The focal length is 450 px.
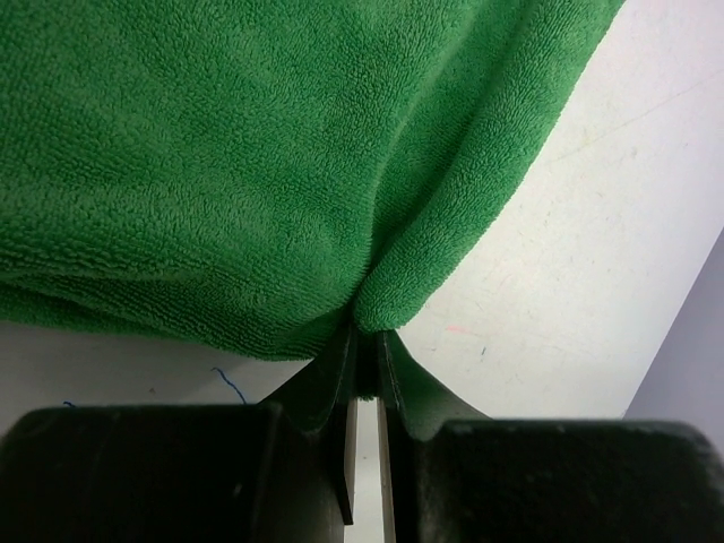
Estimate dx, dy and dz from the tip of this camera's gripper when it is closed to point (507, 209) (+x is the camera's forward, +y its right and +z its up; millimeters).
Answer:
(52, 63, 49)

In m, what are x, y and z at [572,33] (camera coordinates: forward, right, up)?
(0.127, 0.058, 0.071)

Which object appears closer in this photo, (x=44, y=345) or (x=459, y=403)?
(x=459, y=403)

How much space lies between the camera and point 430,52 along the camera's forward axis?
0.129 meters

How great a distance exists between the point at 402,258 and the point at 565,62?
0.246 ft

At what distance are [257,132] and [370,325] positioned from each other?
0.065 m

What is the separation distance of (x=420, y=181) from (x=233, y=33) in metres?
0.071

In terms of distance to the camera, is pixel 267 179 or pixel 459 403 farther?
pixel 267 179

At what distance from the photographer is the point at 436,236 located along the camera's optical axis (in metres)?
0.139

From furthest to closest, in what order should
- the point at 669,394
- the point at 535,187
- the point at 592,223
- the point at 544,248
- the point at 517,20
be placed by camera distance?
the point at 669,394
the point at 592,223
the point at 544,248
the point at 535,187
the point at 517,20

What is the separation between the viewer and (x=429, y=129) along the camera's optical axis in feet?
0.473

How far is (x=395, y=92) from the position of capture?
12.8 centimetres

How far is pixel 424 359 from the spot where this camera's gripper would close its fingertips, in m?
0.064

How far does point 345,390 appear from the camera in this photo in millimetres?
89

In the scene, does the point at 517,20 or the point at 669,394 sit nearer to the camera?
the point at 517,20

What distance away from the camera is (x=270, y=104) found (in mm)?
112

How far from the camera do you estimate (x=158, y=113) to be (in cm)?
9.7

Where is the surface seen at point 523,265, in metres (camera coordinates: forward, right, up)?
(0.228, 0.078, 0.007)

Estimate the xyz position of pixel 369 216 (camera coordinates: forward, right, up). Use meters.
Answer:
(0.137, -0.001, 0.019)

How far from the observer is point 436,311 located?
198 mm

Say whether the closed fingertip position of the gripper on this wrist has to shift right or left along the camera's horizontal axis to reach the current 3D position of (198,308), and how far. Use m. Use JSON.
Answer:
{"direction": "left", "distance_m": 0.043}

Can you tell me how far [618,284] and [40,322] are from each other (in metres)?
0.331

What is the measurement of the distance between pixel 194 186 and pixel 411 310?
0.244 ft

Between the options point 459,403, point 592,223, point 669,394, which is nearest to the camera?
point 459,403

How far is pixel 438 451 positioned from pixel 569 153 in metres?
0.217

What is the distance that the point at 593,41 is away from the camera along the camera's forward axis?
0.131m

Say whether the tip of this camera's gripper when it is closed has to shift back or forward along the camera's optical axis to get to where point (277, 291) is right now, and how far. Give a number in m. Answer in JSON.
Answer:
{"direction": "back", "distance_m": 0.028}
